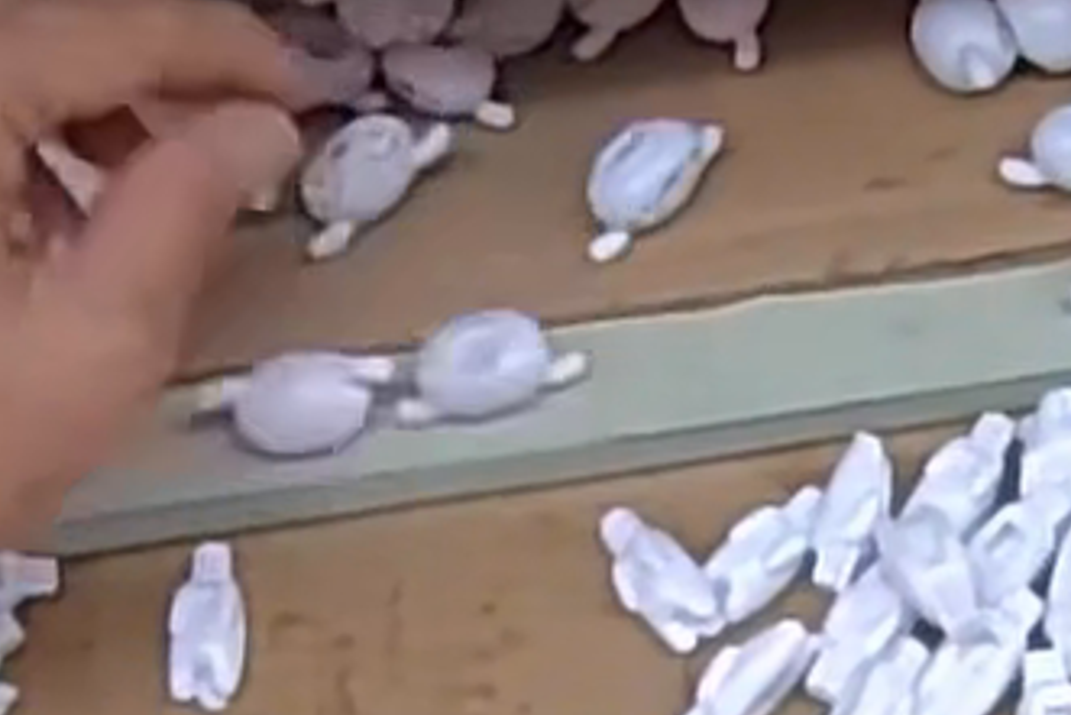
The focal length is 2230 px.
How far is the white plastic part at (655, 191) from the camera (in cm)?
42.6
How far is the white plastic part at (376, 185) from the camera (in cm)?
43.2
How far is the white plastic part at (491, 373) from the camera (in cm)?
40.6
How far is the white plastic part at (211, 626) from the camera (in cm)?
39.7
